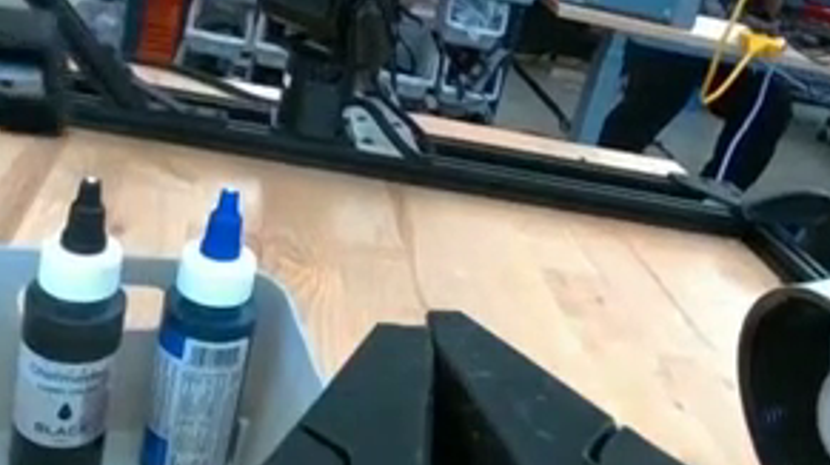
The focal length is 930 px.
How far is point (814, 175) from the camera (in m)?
3.776
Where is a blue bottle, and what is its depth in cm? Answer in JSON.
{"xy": [206, 326], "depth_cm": 30.7}
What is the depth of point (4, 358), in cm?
31.3
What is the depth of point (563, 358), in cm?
51.6
